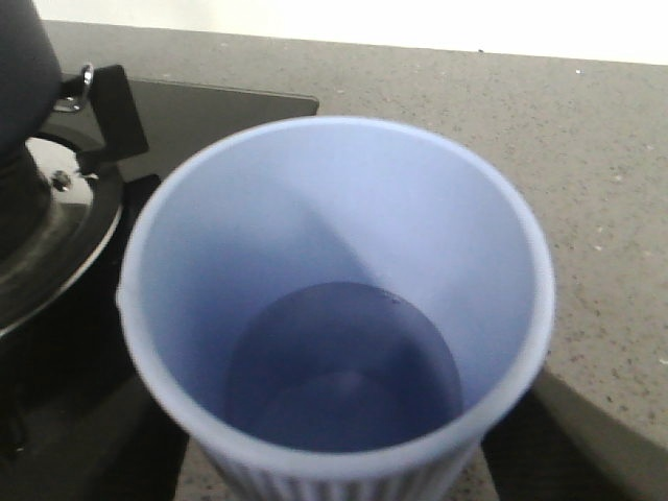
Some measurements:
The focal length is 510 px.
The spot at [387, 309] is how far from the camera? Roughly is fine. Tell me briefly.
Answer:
The camera sees the spot at [387, 309] at a depth of 15cm.
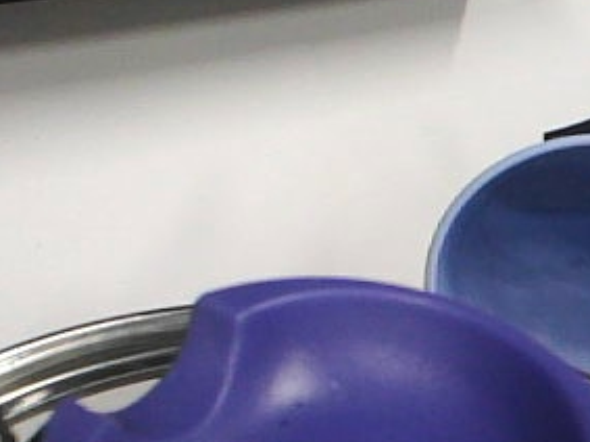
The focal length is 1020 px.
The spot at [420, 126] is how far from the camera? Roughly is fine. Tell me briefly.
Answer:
The camera sees the spot at [420, 126] at a depth of 55cm.
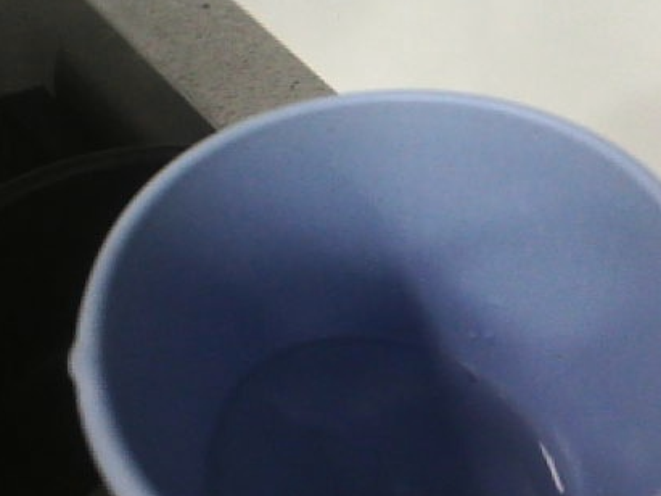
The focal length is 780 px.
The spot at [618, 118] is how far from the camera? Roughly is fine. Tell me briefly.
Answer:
The camera sees the spot at [618, 118] at a depth of 39cm.
